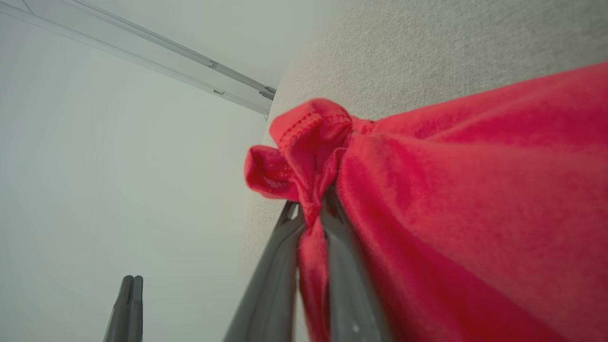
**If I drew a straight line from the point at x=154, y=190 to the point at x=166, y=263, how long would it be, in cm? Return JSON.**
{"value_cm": 20.8}

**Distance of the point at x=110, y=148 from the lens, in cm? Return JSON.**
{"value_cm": 61.0}

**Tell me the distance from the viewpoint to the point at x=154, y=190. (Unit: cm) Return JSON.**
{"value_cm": 65.1}

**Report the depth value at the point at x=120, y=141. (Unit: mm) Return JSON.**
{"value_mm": 623}

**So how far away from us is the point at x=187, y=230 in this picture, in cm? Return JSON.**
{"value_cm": 68.6}

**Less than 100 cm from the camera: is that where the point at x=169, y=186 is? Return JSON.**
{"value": true}

